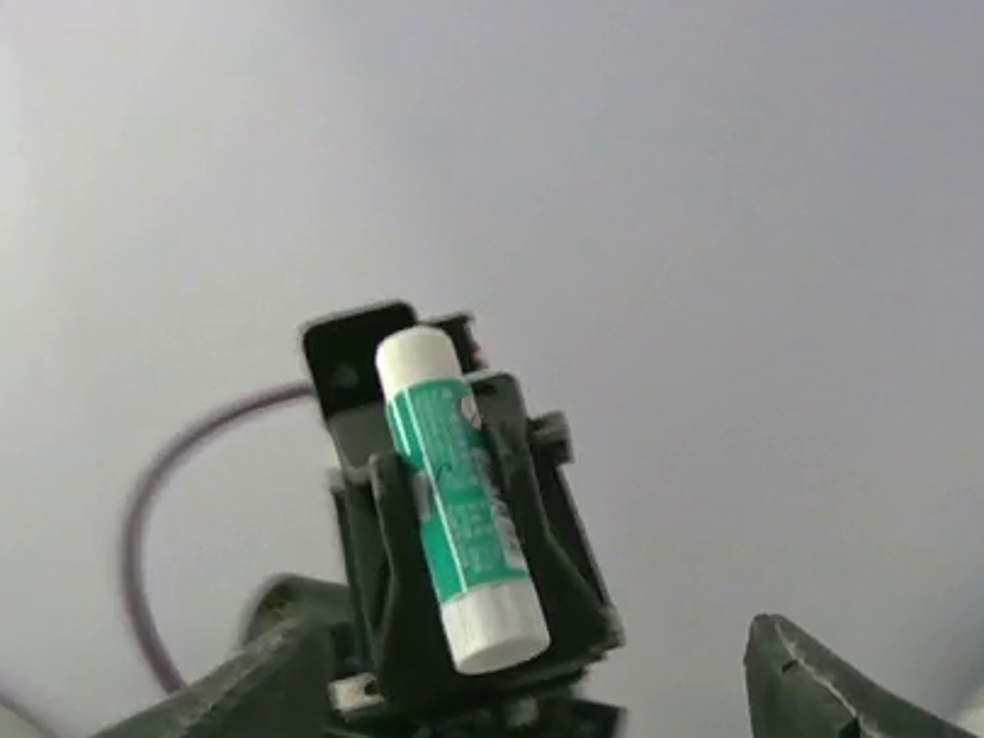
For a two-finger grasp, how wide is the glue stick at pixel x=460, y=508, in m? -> 0.016 m.
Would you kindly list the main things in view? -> A green and white glue stick, a black robotic gripper, a curved cable, dark gripper jaws and a plain grey background.
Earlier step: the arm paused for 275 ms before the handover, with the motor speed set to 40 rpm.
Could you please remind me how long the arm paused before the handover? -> The arm paused for 275 ms before the handover.
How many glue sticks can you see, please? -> Just one.
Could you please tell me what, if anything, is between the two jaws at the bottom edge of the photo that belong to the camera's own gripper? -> Those jaws are open and don't appear to be gripping anything.
